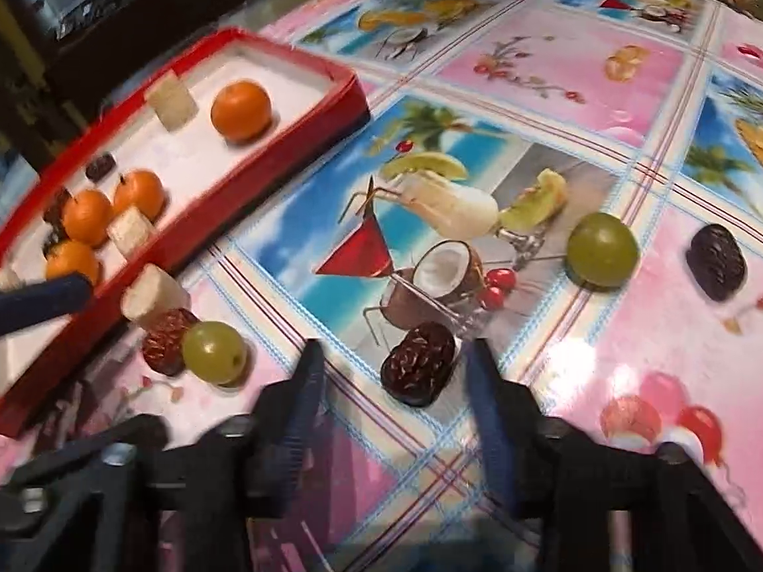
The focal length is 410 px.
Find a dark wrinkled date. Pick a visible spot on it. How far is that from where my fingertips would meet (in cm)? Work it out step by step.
Where the fingertips would meet: pixel (396, 360), depth: about 12.9 cm
Dark wrinkled date: pixel (419, 362), depth: about 11.8 cm
Forward = object depth - fingertip depth = 11.8 - 12.9 = -1.1 cm
Right of the fingertips: about 0.7 cm
Down from the fingertips: about -0.2 cm
Straight-line distance = sqrt(forward^2 + right^2 + down^2) = sqrt((-1.1)^2 + 0.7^2 + (-0.2)^2) = 1.3 cm
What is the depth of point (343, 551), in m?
0.099
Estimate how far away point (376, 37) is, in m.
0.277
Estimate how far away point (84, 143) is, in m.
0.263
